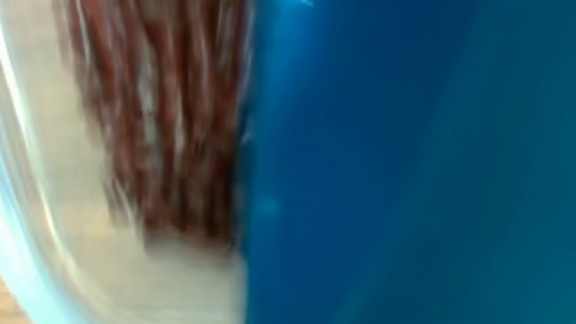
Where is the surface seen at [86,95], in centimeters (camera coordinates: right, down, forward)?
(-5.8, -1.9, 16.5)

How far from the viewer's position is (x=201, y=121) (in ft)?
0.548

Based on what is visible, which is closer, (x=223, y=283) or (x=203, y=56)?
(x=203, y=56)

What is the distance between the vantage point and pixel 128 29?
0.160 m

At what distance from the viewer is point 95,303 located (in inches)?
7.21

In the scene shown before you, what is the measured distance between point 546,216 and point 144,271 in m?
0.126

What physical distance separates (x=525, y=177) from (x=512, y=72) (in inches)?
1.25

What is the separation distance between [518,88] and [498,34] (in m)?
0.016

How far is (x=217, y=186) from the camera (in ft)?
0.567

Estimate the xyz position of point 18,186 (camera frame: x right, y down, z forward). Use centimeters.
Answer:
(-8.3, 0.7, 17.2)

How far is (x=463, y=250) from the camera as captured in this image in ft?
0.596

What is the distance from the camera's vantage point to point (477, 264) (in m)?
0.183

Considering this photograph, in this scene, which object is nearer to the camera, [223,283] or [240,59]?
[240,59]

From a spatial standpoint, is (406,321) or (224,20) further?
(406,321)

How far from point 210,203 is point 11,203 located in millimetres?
62

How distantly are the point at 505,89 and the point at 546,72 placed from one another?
12 mm

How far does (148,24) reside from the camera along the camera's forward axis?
0.523 ft

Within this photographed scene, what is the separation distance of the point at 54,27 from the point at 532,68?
13.3 centimetres

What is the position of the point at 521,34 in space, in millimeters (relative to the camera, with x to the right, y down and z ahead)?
(63, -34, 164)

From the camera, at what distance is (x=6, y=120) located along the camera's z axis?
16.6 cm

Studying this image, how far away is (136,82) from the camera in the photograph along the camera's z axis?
16.4 centimetres
